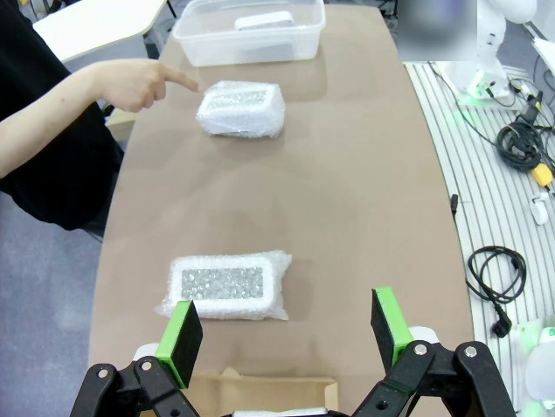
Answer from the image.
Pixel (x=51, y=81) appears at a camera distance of 466 millimetres.
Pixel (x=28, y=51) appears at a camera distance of 391 millimetres.
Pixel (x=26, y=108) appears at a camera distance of 357 millimetres.
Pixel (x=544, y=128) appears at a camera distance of 693 millimetres.
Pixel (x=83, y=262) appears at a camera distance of 1506 millimetres.
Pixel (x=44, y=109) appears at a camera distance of 358 millimetres.
